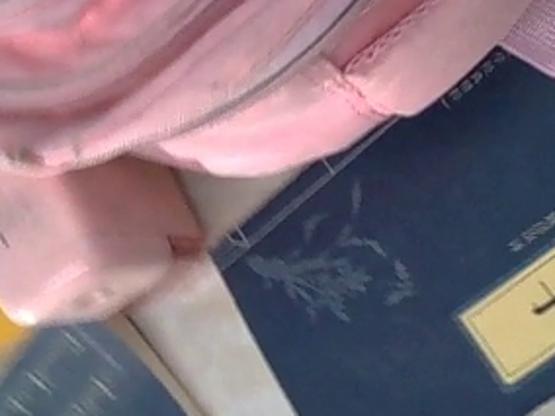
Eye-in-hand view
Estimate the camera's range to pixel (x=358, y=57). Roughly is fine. About 25 centimeters.
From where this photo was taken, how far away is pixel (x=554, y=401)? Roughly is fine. About 28 centimeters.
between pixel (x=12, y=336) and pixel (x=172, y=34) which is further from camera Pixel (x=12, y=336).
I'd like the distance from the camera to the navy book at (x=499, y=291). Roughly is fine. About 27 centimeters.
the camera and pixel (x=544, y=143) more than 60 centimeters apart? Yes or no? No.
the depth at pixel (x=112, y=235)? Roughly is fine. About 30 centimeters.
